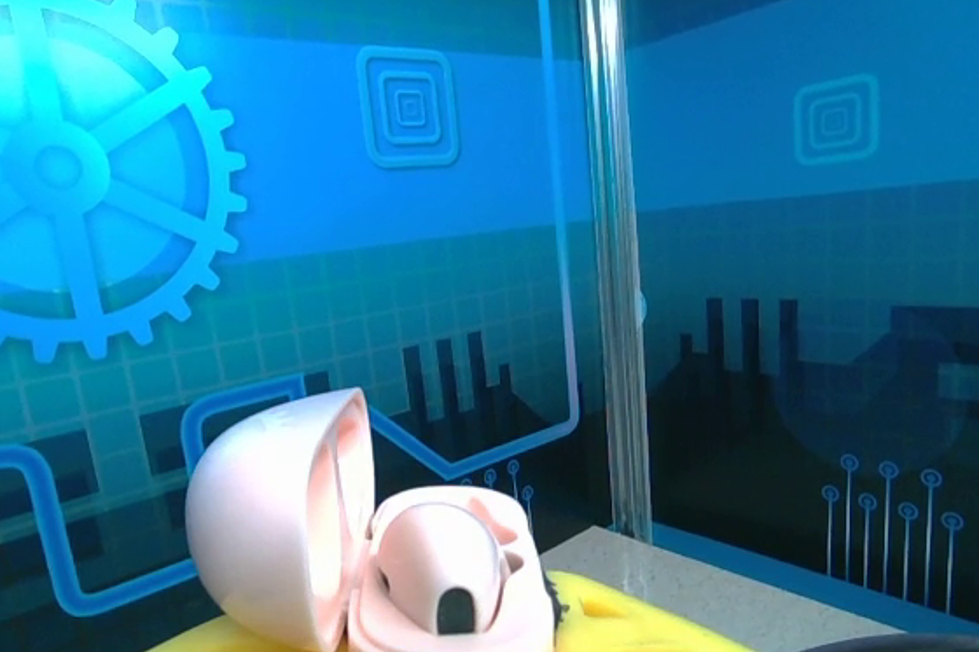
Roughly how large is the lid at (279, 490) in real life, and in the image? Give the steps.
Actual size ≈ 2.6 cm
Opposite edges: (279, 406), (279, 642)
Size in the image = 642 − 406 = 236 px
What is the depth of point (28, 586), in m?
0.513
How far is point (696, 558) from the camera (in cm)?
83.7
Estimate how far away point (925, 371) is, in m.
0.631
